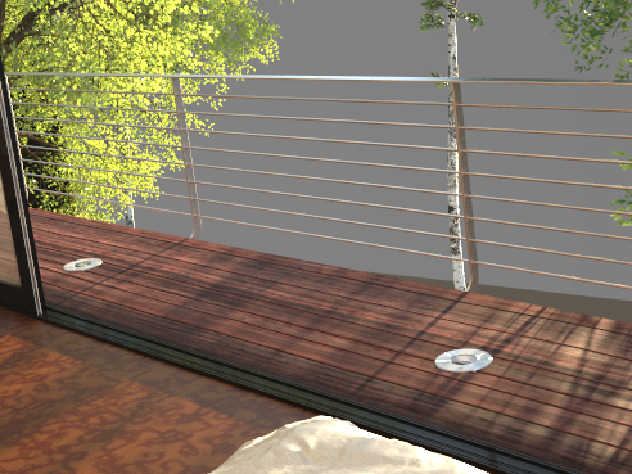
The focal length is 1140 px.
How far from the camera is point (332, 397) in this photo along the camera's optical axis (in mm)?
3358

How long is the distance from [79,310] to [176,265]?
0.58m

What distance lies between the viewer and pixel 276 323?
13.3 feet

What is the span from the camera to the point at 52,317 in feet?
14.4

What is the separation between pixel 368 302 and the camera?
13.6 ft

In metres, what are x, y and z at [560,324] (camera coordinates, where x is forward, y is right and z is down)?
(3.72, 0.79, 0.28)

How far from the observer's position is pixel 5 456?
326 cm

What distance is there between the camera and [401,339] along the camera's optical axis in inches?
148

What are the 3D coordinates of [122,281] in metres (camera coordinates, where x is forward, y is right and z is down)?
(4.76, -0.81, 0.19)

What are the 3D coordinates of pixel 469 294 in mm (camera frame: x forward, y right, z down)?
(4096, 546, 204)

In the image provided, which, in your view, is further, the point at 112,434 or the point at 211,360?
the point at 211,360

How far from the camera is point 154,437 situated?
3267 millimetres

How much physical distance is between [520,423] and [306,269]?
1.70 meters

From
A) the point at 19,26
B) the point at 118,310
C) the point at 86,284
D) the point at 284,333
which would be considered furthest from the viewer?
the point at 19,26

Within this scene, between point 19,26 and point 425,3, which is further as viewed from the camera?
point 425,3

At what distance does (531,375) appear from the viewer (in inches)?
132

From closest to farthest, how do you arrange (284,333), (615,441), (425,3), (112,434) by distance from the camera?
(615,441), (112,434), (284,333), (425,3)

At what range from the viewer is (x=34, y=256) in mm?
4479

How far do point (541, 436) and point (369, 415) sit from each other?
493mm

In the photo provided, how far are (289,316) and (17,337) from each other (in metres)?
1.04

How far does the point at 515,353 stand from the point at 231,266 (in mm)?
1604

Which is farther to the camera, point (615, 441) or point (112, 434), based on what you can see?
point (112, 434)

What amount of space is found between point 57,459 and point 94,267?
6.24 ft
